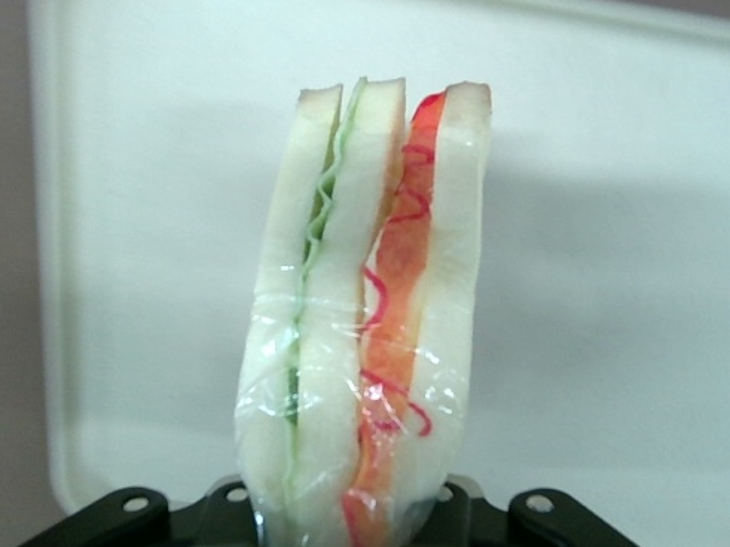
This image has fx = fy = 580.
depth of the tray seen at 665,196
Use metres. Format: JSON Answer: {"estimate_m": 0.225}
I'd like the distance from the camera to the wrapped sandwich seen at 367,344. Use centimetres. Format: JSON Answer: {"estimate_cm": 10.3}
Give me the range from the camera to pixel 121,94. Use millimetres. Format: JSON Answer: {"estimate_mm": 227}
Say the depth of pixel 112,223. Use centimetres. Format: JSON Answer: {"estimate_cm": 24.5}
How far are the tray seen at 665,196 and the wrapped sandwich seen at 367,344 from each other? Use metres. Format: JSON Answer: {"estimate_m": 0.177}
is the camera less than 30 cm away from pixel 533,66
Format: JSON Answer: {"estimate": true}
